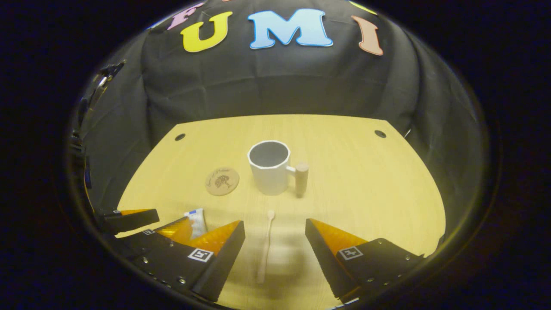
From the look of it, the cup @ [270, 168] is 0.218 m from the camera.
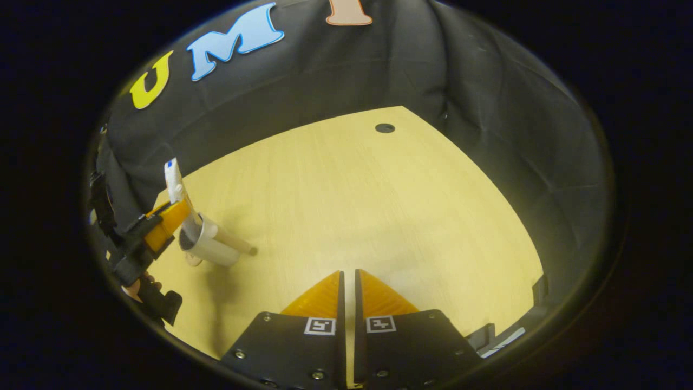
From the look of it, the white cup @ [208, 246] is 0.201 m from the camera.
